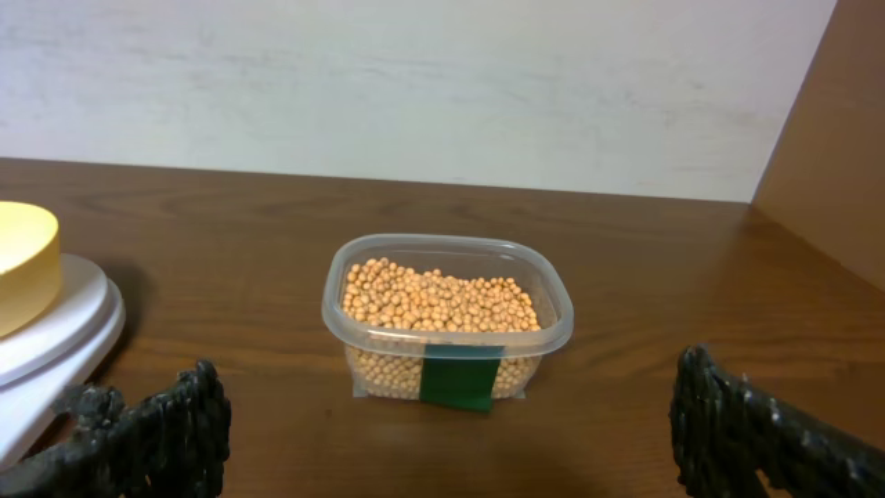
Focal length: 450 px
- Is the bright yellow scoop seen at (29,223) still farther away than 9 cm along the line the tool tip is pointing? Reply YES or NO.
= YES.
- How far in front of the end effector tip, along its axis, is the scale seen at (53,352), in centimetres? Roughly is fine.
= 14
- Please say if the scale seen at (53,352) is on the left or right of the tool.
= left
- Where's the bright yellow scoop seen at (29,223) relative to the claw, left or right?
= left
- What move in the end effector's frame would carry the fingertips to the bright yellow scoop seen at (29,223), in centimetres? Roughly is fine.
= 27 to the left / 4 down / 20 forward
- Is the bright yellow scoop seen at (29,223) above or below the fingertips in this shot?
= Above.
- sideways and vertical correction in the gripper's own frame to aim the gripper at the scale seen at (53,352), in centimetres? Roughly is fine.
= 23 to the left / 10 down
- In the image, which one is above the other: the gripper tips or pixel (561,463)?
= The gripper tips.
